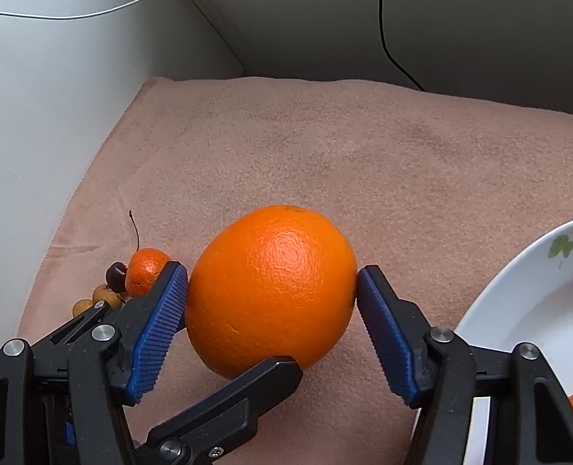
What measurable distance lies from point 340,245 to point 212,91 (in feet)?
0.75

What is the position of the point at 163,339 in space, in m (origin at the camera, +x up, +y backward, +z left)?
(-0.034, -0.092, 0.037)

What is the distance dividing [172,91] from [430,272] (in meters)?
0.31

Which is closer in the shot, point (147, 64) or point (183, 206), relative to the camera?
point (183, 206)

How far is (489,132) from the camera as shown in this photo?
163mm

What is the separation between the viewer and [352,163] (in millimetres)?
196

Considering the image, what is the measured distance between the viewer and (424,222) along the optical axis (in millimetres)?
166

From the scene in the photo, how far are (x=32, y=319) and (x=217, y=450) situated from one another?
0.35 metres

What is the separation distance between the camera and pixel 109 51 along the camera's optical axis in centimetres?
29.6

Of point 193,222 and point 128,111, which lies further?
point 128,111

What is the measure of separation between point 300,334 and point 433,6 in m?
0.30

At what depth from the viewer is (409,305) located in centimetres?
9.6

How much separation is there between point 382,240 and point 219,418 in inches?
4.92

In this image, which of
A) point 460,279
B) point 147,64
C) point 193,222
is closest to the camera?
point 460,279

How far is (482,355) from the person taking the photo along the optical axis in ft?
0.25

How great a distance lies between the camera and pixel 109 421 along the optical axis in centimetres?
4.9

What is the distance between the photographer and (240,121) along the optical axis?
0.25m

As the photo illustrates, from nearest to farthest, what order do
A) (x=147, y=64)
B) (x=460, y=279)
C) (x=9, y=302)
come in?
(x=460, y=279), (x=9, y=302), (x=147, y=64)

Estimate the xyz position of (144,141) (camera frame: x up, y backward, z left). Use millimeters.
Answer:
(93, -306, 148)

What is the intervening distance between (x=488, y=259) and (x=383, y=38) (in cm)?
27.0

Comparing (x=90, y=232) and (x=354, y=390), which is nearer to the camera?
(x=354, y=390)

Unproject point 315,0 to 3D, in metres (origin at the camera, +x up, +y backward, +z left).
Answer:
(0.248, -0.285, -0.036)

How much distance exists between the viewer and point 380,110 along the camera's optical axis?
0.20 m
